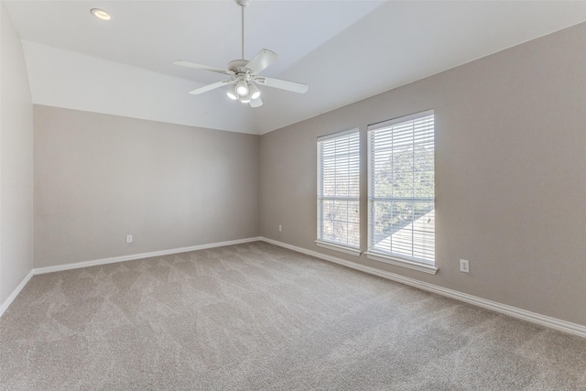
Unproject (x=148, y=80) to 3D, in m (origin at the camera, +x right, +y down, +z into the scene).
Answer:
(-2.30, -1.84, 4.14)

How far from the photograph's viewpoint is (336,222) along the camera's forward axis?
14.3 feet

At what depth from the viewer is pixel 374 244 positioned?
147 inches

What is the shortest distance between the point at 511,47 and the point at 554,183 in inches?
52.0

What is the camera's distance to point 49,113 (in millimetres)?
3902

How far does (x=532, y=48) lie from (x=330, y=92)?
2.28 meters

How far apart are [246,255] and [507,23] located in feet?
14.9

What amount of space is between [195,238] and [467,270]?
4.57m

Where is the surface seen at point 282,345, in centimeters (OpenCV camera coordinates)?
(-8, 118, 204)

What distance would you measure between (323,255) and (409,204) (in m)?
1.83

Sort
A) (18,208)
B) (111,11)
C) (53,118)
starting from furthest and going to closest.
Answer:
(53,118) → (18,208) → (111,11)

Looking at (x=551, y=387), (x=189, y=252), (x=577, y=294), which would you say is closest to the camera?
(x=551, y=387)

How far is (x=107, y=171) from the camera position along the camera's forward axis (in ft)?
14.3

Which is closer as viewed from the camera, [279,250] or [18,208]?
[18,208]

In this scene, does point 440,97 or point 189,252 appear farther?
point 189,252

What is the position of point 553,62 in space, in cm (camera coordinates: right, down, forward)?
(224, -114, 223)

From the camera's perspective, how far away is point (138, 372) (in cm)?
174

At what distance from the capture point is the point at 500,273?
8.33 ft

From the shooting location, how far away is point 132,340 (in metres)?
2.12

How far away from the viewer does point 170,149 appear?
495cm

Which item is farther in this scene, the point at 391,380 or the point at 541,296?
the point at 541,296

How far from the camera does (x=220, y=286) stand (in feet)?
10.9

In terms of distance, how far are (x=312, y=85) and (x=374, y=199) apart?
1968mm
